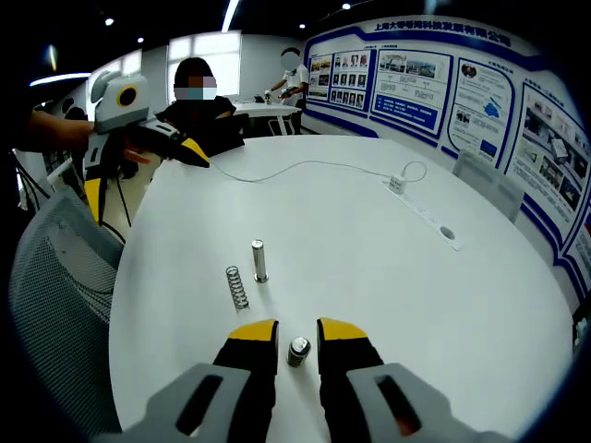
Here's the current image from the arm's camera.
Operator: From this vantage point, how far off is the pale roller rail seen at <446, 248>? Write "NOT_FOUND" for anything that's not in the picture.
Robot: NOT_FOUND
Operator: Point to a spring, then give the depth in inches. Write "NOT_FOUND" for anything that's not in the picture.
Robot: <237, 287>, 8.1 in
Operator: Give the pixel coordinates of a bare pin. Write "NOT_FOUND" for anything that's not in the picture.
Robot: <259, 261>
Operator: Using depth, how far is the surface at <359, 89> from the surface at <440, 182>?
Robot: approximately 109.0 in
